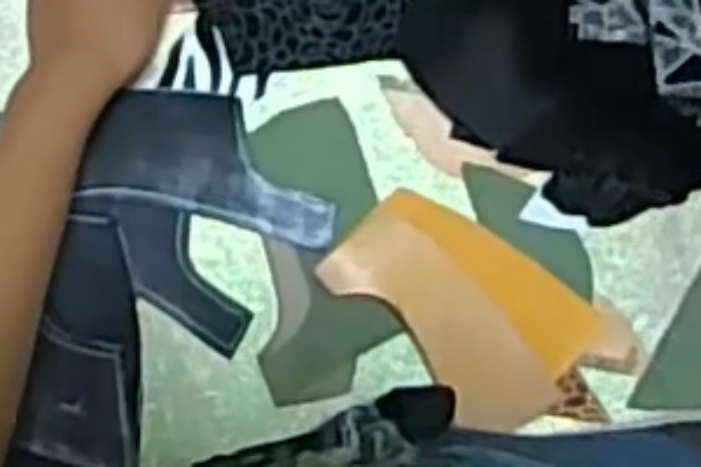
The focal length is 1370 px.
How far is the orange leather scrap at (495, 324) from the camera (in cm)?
64.7
